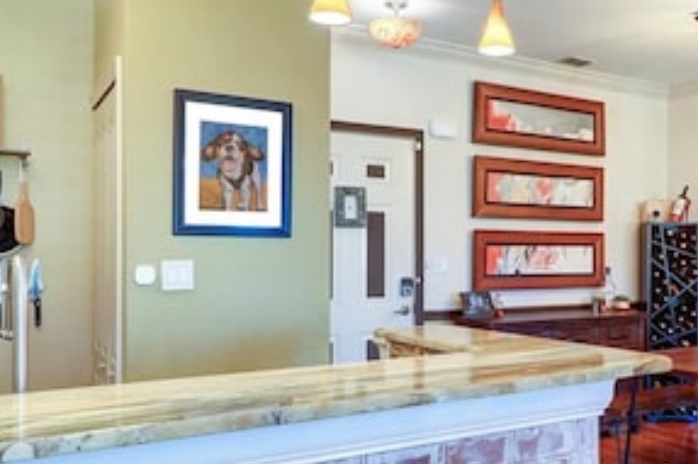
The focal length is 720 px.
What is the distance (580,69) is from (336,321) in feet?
8.63

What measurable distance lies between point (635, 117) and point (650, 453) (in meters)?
2.71

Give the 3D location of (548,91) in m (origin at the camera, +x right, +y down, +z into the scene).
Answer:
(1.50, -1.04, 5.27)

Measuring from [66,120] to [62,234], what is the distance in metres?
0.59

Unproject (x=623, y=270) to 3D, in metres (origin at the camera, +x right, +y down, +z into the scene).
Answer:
(2.23, 0.31, 5.55)

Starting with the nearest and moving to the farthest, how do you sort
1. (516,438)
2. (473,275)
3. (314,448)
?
(314,448) < (516,438) < (473,275)

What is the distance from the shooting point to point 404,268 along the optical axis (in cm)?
472

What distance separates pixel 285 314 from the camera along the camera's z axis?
3.36 metres

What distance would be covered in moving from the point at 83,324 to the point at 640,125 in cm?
429

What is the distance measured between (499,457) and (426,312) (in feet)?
10.2

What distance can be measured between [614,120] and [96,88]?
3690 mm

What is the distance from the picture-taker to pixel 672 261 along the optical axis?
5289 mm

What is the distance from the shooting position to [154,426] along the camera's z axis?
4.00ft

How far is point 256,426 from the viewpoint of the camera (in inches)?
51.1

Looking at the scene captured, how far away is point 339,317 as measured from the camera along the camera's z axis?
4.49 meters

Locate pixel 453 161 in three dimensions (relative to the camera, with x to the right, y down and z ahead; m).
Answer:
(0.74, -0.48, 4.94)

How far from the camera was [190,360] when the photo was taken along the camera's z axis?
3.20 meters

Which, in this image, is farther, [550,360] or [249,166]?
[249,166]

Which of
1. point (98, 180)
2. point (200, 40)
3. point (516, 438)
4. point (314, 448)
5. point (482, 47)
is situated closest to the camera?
point (314, 448)

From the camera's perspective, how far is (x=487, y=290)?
495 cm

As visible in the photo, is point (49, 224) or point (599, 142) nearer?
point (49, 224)

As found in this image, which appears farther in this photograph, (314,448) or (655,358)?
(655,358)

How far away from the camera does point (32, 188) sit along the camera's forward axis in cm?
400
